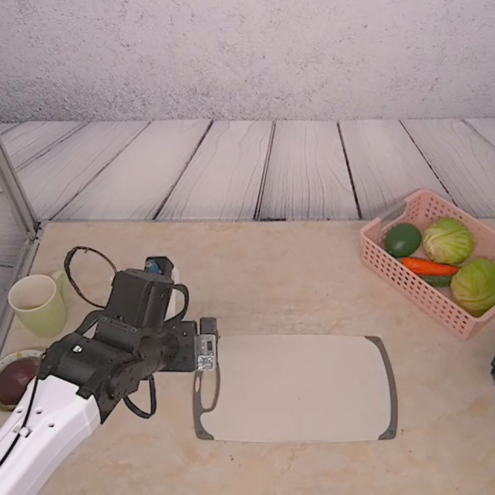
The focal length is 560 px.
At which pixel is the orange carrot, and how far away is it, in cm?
(424, 267), 111.6 cm
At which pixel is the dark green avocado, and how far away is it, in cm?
(402, 240), 115.0 cm
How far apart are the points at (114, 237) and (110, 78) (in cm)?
35.5
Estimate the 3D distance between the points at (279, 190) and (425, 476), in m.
0.631
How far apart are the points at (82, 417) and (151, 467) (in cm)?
42.7
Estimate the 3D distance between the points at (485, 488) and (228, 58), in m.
0.825
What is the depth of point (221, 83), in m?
1.024
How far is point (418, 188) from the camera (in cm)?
119.7
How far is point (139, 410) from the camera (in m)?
0.624
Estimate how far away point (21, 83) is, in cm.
101.6
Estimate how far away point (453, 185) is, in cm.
120.1
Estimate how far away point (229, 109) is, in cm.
106.1
